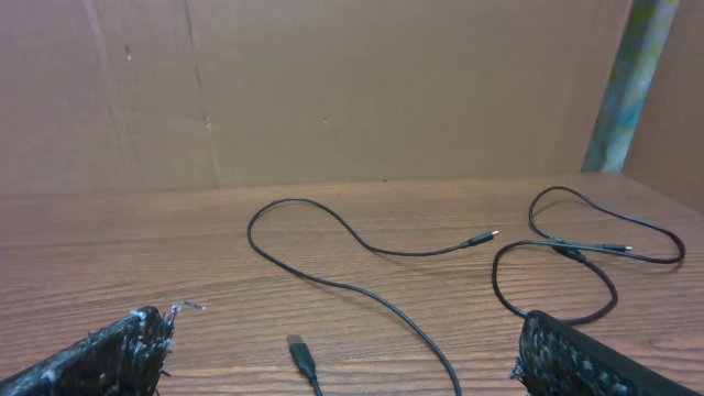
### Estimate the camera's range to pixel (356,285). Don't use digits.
Three hundred ninety-one millimetres

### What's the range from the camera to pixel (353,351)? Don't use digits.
Three hundred twelve millimetres

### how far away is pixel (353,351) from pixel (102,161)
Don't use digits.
Five hundred fifty-one millimetres

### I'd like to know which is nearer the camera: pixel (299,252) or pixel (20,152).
Pixel (299,252)

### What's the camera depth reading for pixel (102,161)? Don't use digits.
Six hundred four millimetres

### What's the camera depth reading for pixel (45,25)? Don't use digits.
Five hundred fifteen millimetres

